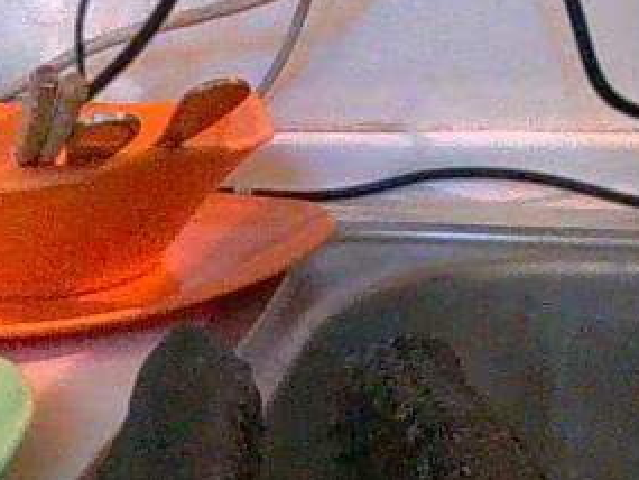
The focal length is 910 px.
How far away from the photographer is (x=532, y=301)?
40.6 cm

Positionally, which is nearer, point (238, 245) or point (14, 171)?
point (14, 171)

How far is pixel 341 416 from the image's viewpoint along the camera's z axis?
9.6 cm

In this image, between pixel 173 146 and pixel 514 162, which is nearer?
pixel 173 146

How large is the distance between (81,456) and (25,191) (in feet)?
0.339

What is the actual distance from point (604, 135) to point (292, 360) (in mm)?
250

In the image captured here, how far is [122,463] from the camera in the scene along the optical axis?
0.247 feet

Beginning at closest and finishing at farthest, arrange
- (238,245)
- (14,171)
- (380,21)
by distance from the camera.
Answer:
1. (14,171)
2. (238,245)
3. (380,21)

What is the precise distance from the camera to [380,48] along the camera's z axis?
489 mm

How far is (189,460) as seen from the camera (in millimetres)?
74

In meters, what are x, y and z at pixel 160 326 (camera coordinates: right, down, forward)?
(-0.057, 0.031, 0.317)

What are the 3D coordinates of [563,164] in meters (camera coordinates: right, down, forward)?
(0.125, -0.038, 0.481)

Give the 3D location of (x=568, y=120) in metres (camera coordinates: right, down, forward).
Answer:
(0.129, -0.062, 0.488)

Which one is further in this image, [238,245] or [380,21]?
[380,21]

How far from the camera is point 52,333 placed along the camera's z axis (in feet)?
0.970

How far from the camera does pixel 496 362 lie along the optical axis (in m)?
0.404

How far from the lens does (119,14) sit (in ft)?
1.625

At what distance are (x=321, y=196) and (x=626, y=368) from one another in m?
0.180

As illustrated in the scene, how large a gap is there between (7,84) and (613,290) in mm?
352

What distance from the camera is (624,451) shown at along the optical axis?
419 millimetres

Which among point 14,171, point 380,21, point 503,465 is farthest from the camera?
point 380,21

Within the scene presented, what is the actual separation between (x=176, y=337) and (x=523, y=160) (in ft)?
1.343

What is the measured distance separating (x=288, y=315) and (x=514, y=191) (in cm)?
19.2
